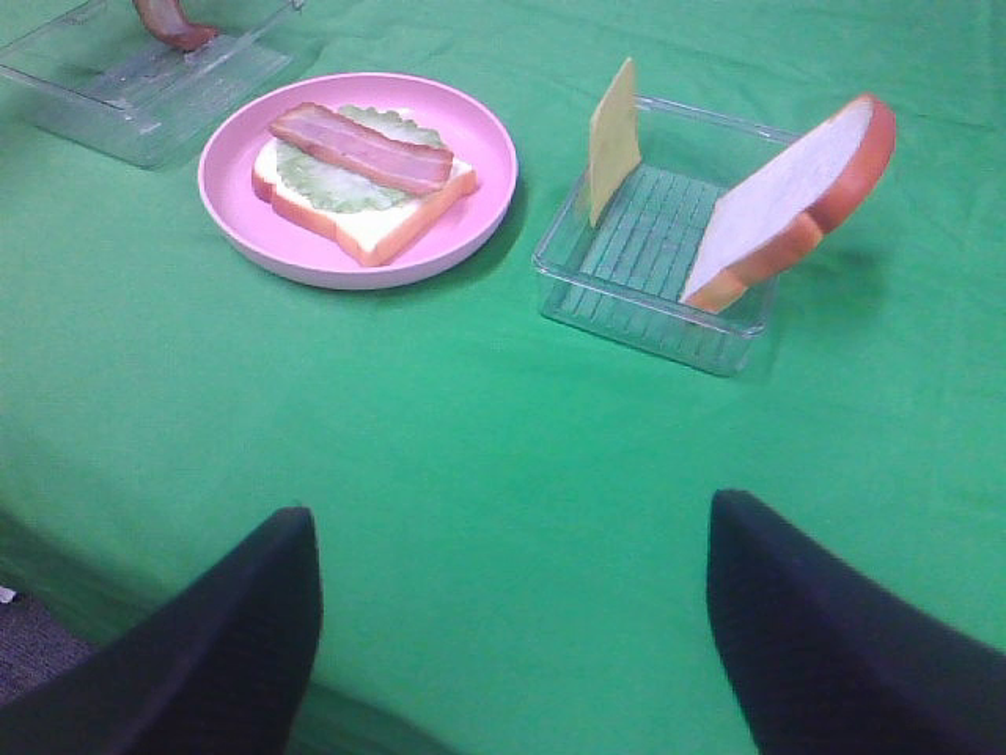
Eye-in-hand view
Before the grasp: does the sandwich at x=362, y=176 fit within a 30 centimetres grip aperture? Return a boolean.
True
Estimate how far from the lens the sandwich at x=362, y=176 is. Use centimeters.
50.7 centimetres
